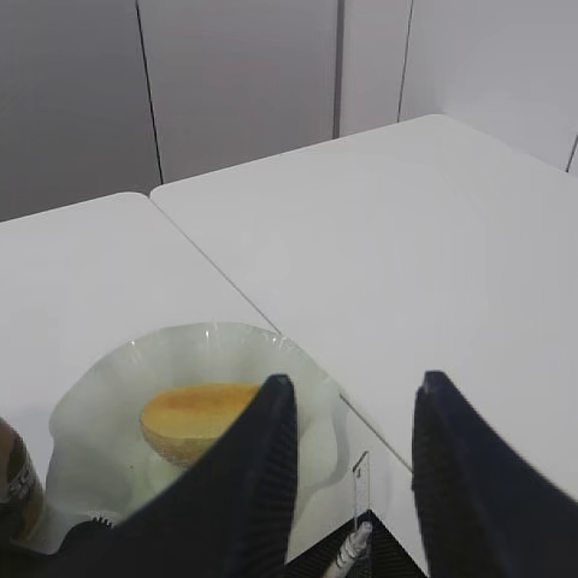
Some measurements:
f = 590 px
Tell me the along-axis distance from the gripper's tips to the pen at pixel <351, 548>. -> Approximately 12.5 centimeters.
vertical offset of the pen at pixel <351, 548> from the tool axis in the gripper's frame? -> 19.3 centimeters down.
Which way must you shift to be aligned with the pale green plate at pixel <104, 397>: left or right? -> Left.
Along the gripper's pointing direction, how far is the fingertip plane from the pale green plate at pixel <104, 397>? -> Approximately 30.5 centimeters.
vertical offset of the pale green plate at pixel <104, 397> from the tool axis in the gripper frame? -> 22.7 centimeters down.
